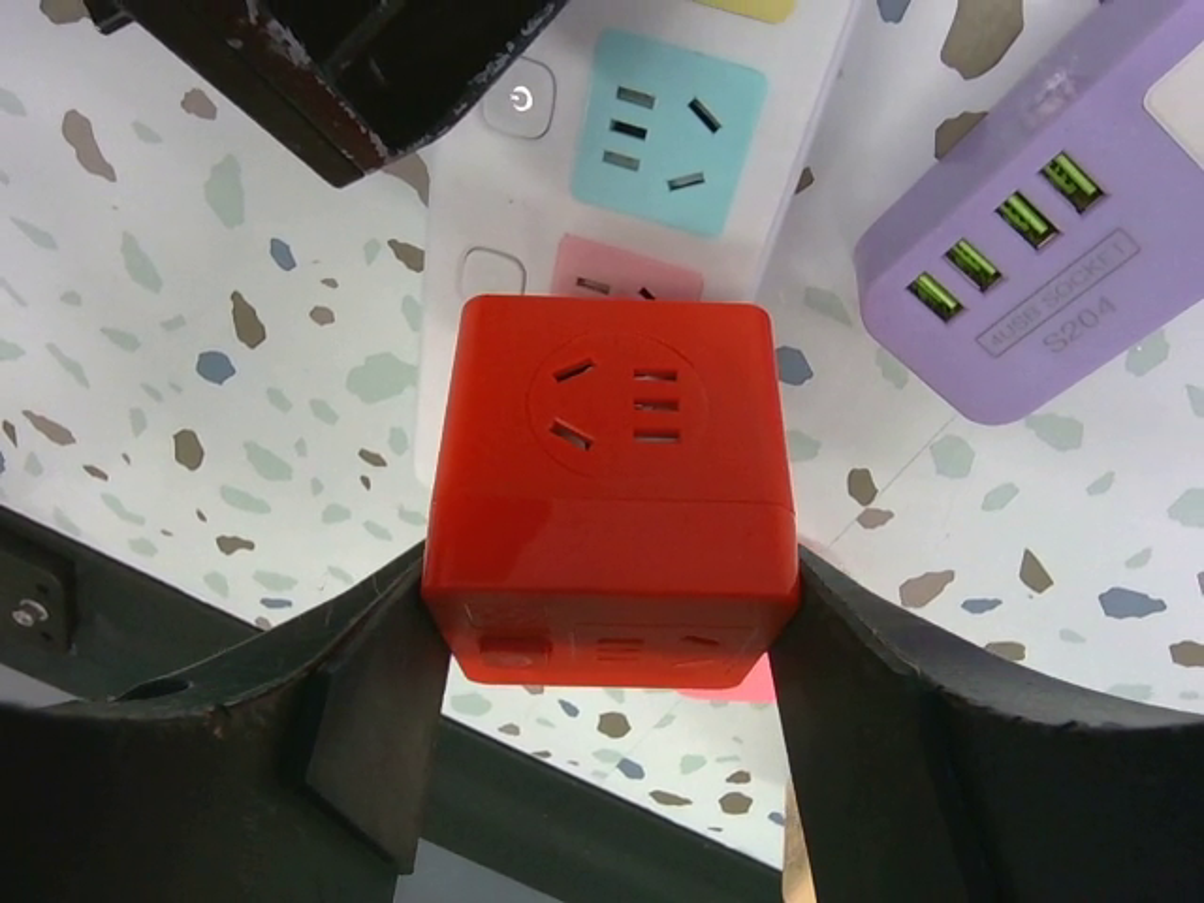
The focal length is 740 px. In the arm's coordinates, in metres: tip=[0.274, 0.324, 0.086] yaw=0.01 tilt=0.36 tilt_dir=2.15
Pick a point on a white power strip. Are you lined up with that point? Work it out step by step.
White power strip: pixel (629, 160)
Spot straight below the gripper: (609, 551)
Gap right in the picture ≈ -0.004 m
Gap up in the picture ≈ 0.066 m
Picture right, in the arm's axes = (cos(yaw), sin(yaw)) = (cos(0.01), sin(0.01)) = (1.000, 0.010)
Picture up, in the arm's axes = (-sin(yaw), cos(yaw)) = (-0.010, 1.000)
Move = gap right × picture right + gap up × picture up = -0.004 × (1.000, 0.010) + 0.066 × (-0.010, 1.000) = (-0.005, 0.066) m
Target = tip + move = (0.274, 0.324) + (-0.005, 0.066) = (0.269, 0.390) m
Length of the move = √((-0.005)² + 0.066²) = 0.066 m
Lined up (within 0.02 m)? 0.066 ≥ 0.02, so no
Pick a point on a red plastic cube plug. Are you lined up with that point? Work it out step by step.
Red plastic cube plug: pixel (612, 546)
Spot straight below the gripper: (609, 551)
Gap right in the picture ≈ 0.006 m
Gap up in the picture ≈ 0.020 m
Picture right, in the arm's axes = (cos(yaw), sin(yaw)) = (cos(0.01), sin(0.01)) = (1.000, 0.010)
Picture up, in the arm's axes = (-sin(yaw), cos(yaw)) = (-0.010, 1.000)
Move = gap right × picture right + gap up × picture up = 0.006 × (1.000, 0.010) + 0.020 × (-0.010, 1.000) = (0.006, 0.020) m
Target = tip + move = (0.274, 0.324) + (0.006, 0.020) = (0.280, 0.344) m
Length of the move = √(0.006² + 0.020²) = 0.021 m
Lined up (within 0.02 m)? 0.021 ≥ 0.02, so no
